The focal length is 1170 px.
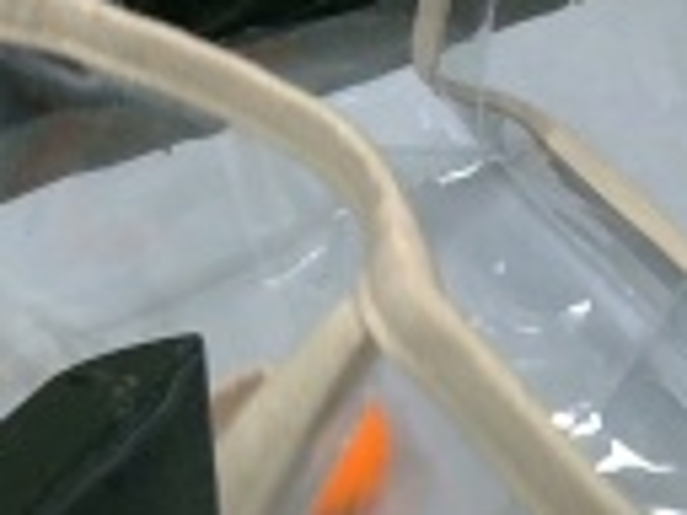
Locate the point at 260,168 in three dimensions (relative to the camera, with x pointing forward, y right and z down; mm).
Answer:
(422, -27, -30)

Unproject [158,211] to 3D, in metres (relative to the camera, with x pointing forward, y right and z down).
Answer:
(0.416, -0.060, -0.015)

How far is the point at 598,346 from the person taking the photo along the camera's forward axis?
1.164 feet

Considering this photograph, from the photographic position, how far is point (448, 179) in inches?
16.18

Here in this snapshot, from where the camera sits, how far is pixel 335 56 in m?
0.374

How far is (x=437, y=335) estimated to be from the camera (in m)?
0.131

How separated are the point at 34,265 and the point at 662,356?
20.6 centimetres

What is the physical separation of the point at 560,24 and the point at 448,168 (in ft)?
0.308

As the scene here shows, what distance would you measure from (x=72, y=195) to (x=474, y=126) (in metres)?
0.140

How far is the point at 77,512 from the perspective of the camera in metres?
0.075

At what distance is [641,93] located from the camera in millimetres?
429

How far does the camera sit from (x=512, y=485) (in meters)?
0.126

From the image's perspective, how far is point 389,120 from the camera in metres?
0.427

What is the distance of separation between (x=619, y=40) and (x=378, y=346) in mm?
344

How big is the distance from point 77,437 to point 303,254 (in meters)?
0.316

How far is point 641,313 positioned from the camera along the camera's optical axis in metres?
0.360

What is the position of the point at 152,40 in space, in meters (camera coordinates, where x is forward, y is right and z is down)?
(0.180, -0.026, -0.031)
